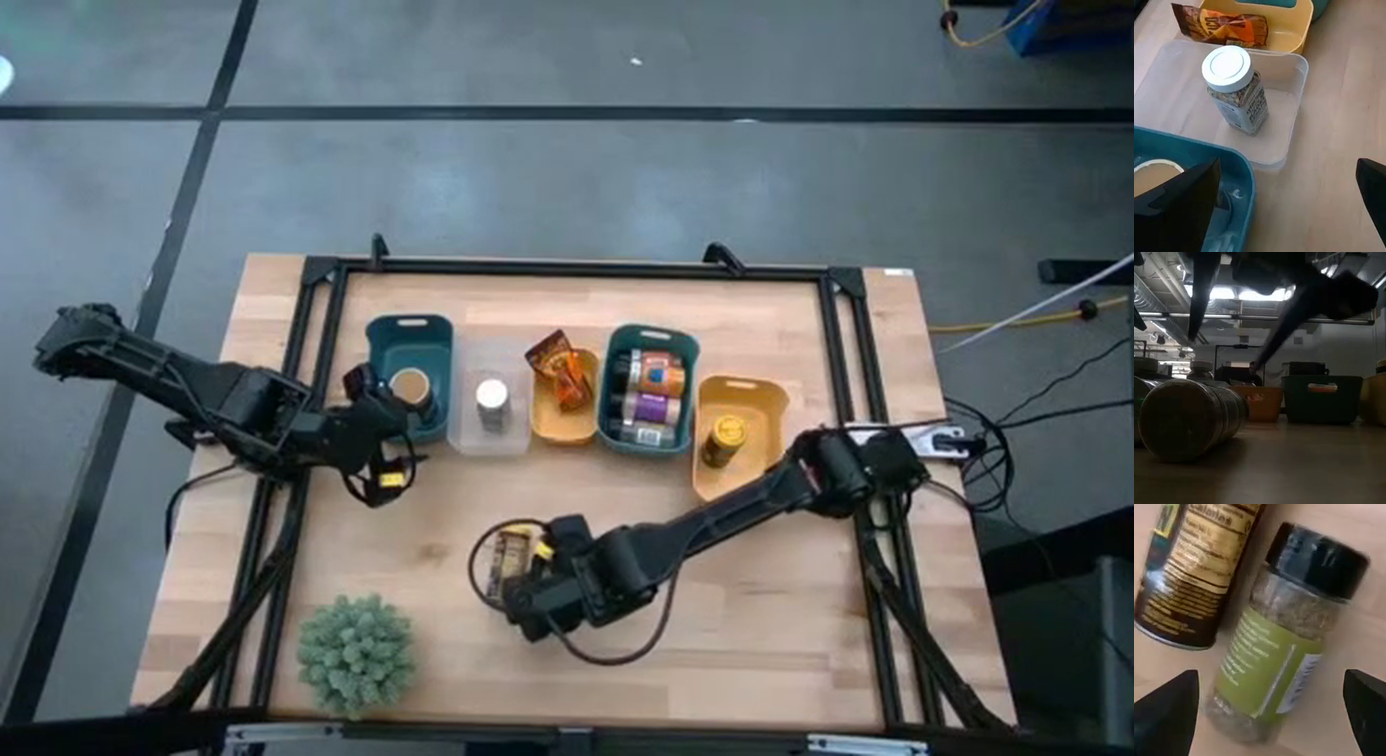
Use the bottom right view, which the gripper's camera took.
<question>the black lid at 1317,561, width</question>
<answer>2.1 centimeters</answer>
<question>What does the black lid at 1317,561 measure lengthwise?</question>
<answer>4.2 centimeters</answer>
